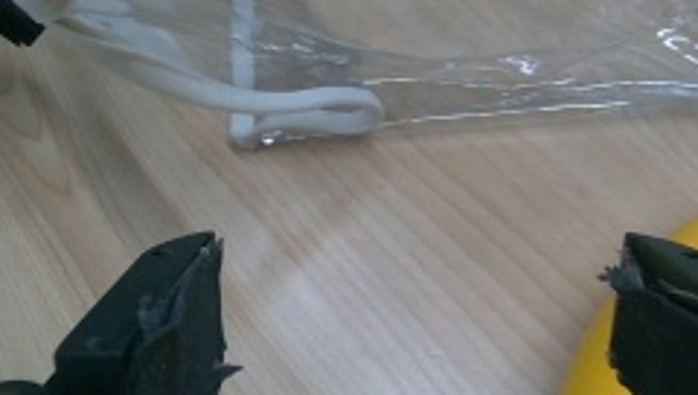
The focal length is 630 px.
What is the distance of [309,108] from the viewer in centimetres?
23.7

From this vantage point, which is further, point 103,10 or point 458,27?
point 458,27

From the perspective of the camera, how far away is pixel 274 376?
210 millimetres

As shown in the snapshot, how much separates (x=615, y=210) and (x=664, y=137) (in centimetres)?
4.9

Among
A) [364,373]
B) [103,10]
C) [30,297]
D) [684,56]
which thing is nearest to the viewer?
[103,10]

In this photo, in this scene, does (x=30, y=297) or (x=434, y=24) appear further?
(x=434, y=24)

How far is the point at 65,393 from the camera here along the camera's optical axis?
0.07 m

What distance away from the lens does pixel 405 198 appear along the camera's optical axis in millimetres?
256

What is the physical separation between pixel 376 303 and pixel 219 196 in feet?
0.27

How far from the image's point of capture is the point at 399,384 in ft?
0.68

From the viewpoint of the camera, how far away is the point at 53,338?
225 millimetres

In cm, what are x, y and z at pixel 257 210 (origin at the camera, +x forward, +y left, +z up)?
(25.6, 3.7, -0.6)

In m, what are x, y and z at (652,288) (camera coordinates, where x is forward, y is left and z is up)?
(0.086, -0.042, -0.013)

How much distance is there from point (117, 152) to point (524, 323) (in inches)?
7.33

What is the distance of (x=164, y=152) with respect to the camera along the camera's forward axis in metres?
0.28

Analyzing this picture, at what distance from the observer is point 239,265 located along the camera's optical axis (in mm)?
240

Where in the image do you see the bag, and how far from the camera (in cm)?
[446, 21], 32.5 cm

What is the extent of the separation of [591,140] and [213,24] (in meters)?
0.20
